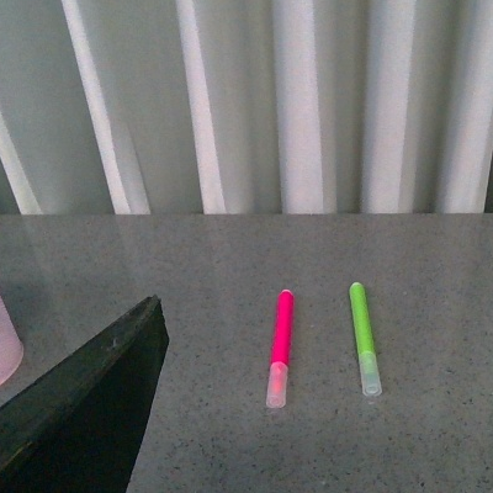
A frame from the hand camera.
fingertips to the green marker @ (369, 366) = right: 34 mm; down: 261 mm; forward: 217 mm
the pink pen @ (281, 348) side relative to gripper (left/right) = left
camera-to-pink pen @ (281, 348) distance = 437 mm
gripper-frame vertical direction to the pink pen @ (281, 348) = down
